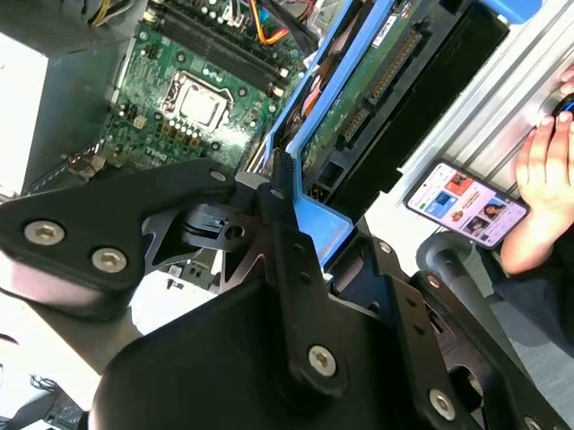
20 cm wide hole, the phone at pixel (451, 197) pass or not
yep
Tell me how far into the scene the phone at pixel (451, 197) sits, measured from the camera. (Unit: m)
0.472
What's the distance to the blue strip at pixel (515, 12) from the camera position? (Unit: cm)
9.9
